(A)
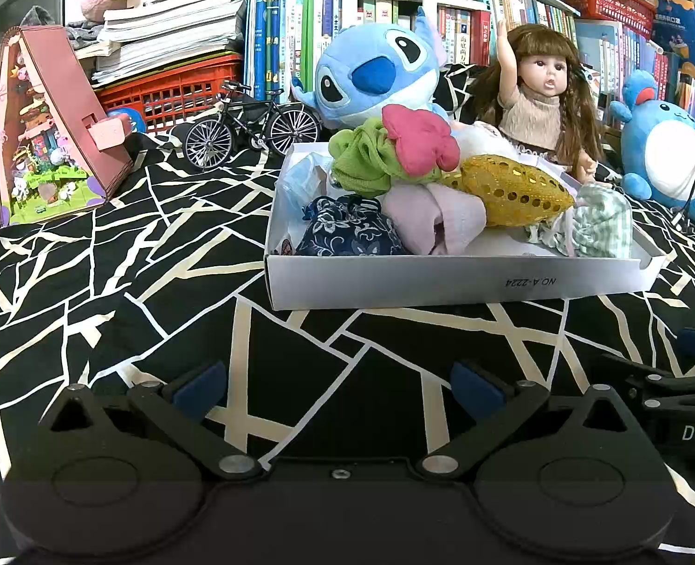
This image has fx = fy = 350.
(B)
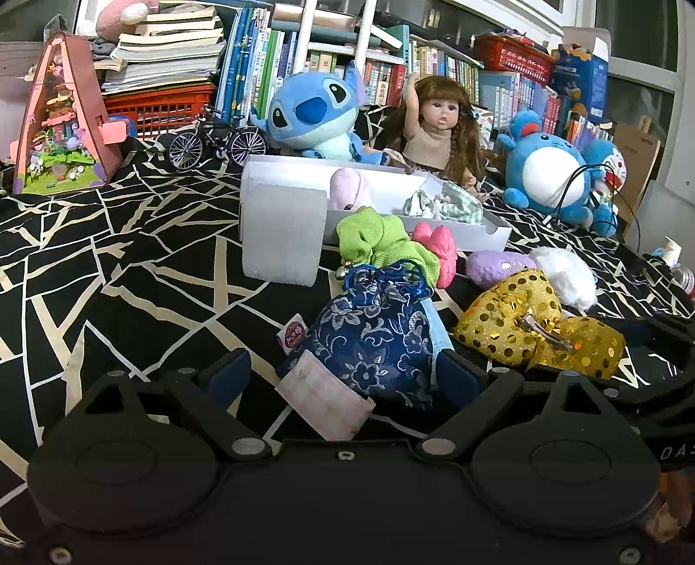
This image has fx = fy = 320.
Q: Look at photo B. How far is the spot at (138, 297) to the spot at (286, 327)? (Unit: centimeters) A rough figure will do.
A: That's roughly 10 centimetres.
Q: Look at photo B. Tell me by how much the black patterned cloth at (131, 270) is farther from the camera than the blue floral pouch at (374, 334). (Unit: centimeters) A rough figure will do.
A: Just about 5 centimetres.
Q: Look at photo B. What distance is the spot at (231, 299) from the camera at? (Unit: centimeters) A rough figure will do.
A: The depth is 20 centimetres.
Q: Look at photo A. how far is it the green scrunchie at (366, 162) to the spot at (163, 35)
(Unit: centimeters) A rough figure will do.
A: Somewhere around 36 centimetres.
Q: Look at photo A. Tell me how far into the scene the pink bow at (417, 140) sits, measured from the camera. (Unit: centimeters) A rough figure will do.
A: The pink bow at (417, 140) sits about 17 centimetres away.
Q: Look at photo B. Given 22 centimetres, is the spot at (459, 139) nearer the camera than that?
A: No
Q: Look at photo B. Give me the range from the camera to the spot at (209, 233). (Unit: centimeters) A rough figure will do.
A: Its depth is about 28 centimetres.
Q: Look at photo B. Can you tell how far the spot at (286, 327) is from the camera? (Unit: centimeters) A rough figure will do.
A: The spot at (286, 327) sits about 18 centimetres away.
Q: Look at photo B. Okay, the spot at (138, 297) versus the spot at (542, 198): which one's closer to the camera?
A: Closer: the spot at (138, 297)
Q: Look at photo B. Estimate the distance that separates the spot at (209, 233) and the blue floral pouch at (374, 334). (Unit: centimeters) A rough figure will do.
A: It comes to 20 centimetres.
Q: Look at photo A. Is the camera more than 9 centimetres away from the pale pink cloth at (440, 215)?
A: Yes
